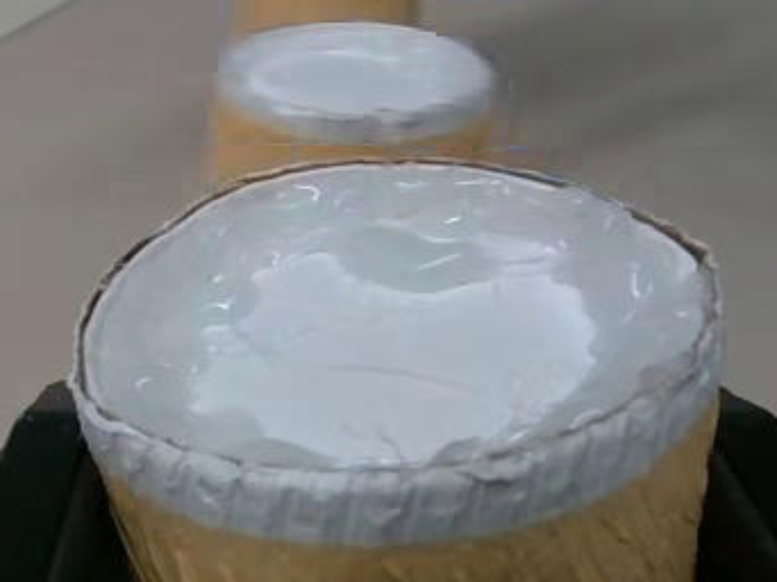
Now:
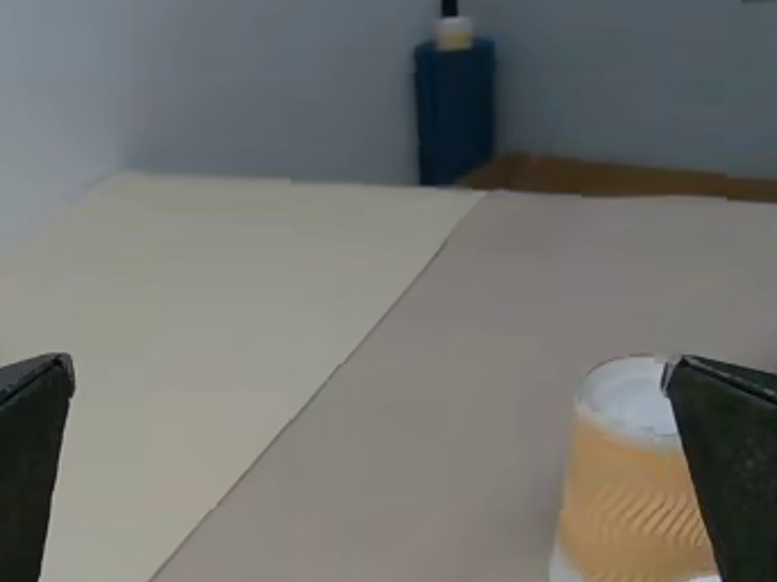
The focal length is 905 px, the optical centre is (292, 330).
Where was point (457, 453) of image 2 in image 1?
[150, 76]
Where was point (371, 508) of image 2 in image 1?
[37, 114]
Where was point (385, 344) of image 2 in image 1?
out of view
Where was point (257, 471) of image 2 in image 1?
out of view
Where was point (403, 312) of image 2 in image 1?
out of view
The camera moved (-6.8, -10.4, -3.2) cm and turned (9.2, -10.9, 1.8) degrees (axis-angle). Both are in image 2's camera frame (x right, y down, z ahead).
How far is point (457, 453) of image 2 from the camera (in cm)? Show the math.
Same point in image 1: (150, 76)
Lens distortion: small
Corrected for the turn = (150, 76) rotated by (-9.2, 10.9, -1.8) degrees = (320, 231)
Parallax in y = 231 - 453 = -222 px
Pixels from centre = 231 - 330 = -99 px
Depth = (focal length * move down - pixels from centre * move ahead) / parallax = (905 * (-10.4) - (-99) * (-3.2)) / (-222) = (-9412 - 316.8) / (-222) = -9728.8 / (-222) = 43.8 cm
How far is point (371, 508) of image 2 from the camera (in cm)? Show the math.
Same point in image 1: (37, 114)
Lens distortion: small
Corrected for the turn = (37, 114) rotated by (-9.2, 10.9, -1.8) degrees = (216, 273)
Parallax in y = 273 - 508 = -235 px
Pixels from centre = 273 - 330 = -57 px
Depth = (focal length * move down - pixels from centre * move ahead) / parallax = (905 * (-10.4) - (-57) * (-3.2)) / (-235) = (-9412 - 182.4) / (-235) = -9594.4 / (-235) = 40.8 cm
